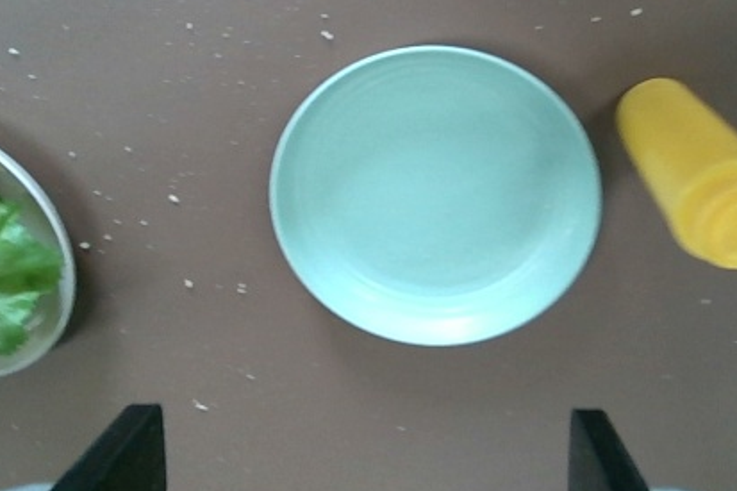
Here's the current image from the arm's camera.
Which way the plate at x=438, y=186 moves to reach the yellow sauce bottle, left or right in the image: right.
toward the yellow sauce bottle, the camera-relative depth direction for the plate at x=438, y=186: closer
